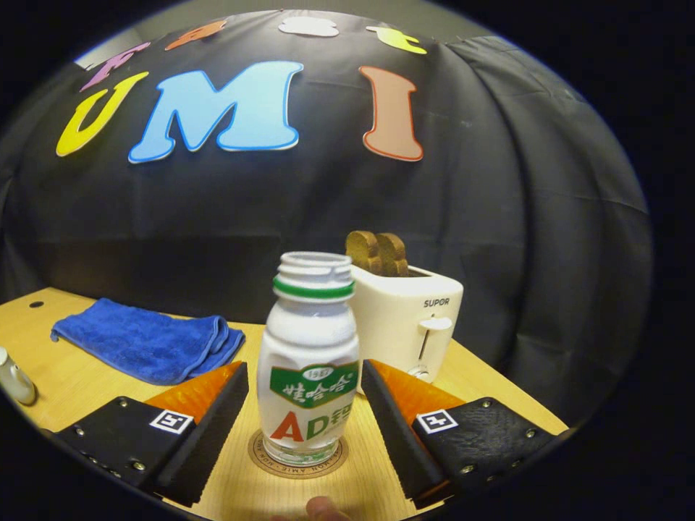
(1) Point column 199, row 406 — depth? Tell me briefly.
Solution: 6.9 centimetres.
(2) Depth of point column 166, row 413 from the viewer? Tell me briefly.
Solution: Roughly 5.1 centimetres.
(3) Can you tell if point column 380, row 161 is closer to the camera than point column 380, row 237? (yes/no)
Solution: No
